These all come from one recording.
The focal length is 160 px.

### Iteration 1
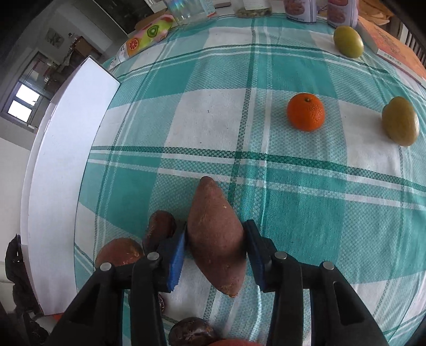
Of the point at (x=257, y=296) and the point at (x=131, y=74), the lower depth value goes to the point at (x=257, y=296).
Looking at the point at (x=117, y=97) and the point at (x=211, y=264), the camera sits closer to the point at (x=211, y=264).

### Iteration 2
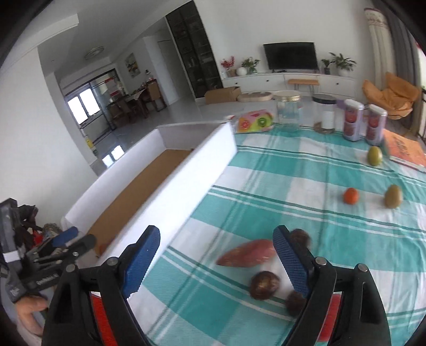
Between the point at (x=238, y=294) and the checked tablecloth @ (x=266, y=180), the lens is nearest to the point at (x=238, y=294).
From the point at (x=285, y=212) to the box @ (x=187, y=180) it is 7.7 inches.

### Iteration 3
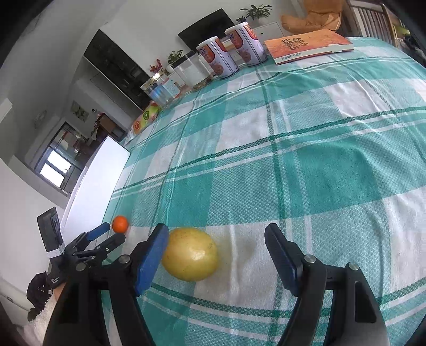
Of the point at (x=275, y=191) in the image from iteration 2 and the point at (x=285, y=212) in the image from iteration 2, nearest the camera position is the point at (x=285, y=212) in the image from iteration 2.
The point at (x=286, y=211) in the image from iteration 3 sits 5.1 inches from the camera.
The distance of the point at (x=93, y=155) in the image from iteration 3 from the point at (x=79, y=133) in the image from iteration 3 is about 225.4 inches.
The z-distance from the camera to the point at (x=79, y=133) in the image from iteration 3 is 157.7 inches.
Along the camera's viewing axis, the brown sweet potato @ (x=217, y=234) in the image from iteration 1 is 3.8 inches out.
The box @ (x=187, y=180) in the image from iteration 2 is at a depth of 12.3 inches.
